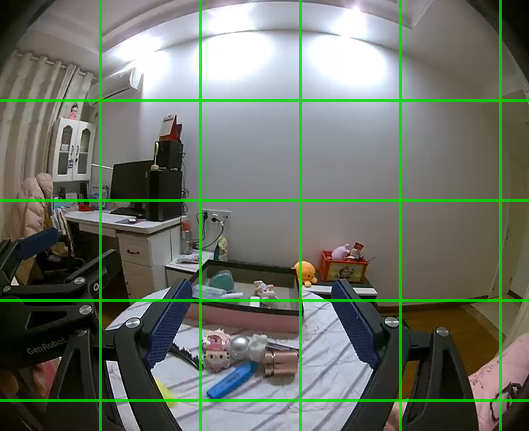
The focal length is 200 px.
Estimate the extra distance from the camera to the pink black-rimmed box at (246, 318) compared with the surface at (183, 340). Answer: 0.2 feet.
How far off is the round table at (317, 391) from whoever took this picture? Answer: 0.8 feet.
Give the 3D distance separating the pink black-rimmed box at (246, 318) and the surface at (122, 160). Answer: 6.8 feet.
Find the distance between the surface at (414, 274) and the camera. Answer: 4.8 feet.
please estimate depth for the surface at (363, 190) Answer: 4.6 feet.
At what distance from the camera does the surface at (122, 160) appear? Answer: 5.4 feet.
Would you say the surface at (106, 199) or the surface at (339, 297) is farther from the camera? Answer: The surface at (106, 199).
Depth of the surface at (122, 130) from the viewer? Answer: 5.3 feet.
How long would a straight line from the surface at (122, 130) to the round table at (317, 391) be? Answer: 8.0 feet.
